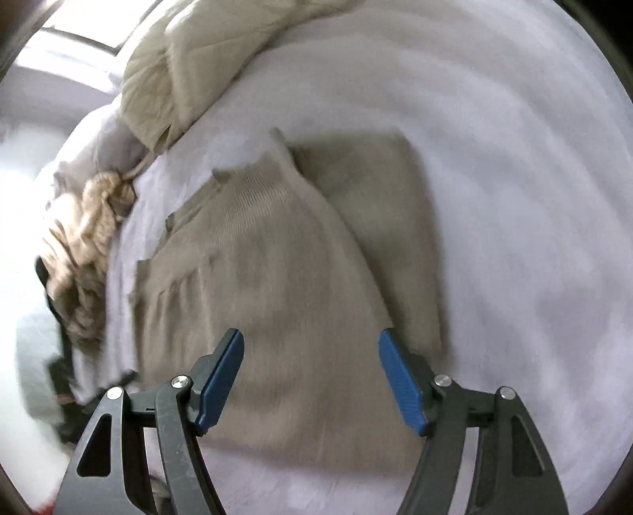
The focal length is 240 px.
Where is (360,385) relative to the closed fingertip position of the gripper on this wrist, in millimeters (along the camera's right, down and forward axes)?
(33, 45, 27)

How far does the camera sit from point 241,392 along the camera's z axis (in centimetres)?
20.8

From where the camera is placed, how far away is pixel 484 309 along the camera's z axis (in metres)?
0.122

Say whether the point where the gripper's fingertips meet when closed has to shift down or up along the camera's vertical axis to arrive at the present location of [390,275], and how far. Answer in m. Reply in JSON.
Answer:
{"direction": "up", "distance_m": 0.032}

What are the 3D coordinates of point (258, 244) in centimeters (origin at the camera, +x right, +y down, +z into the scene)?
(-4.9, -2.2, 22.0)

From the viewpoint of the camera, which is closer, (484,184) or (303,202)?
(484,184)

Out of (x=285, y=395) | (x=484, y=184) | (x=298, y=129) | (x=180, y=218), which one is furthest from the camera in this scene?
(x=180, y=218)

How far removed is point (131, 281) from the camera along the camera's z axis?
39.6 cm

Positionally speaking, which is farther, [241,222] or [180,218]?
[180,218]

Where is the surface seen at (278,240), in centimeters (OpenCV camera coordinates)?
(-2.9, -2.5, 20.9)

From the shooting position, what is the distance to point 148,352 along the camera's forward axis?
0.933ft

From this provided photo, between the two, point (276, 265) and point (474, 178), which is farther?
point (276, 265)

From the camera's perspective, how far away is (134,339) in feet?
1.052

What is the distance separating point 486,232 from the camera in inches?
5.00

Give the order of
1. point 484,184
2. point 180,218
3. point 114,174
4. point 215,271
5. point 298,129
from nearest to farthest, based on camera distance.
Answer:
point 484,184 → point 298,129 → point 215,271 → point 180,218 → point 114,174

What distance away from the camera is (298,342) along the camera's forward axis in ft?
0.614

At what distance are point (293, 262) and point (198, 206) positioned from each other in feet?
0.545

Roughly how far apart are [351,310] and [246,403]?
13.9cm

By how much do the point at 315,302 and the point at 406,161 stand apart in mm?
128

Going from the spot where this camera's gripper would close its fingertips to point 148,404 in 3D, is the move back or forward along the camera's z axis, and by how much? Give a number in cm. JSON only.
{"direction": "back", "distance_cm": 6.5}

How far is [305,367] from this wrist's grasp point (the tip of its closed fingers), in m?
0.066

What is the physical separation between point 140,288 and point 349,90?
0.413 meters

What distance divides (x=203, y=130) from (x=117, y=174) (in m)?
0.346

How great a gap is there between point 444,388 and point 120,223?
681 mm

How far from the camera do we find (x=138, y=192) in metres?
0.413

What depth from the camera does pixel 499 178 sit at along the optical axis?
0.121m

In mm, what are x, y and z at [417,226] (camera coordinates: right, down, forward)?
(71, -29, 152)
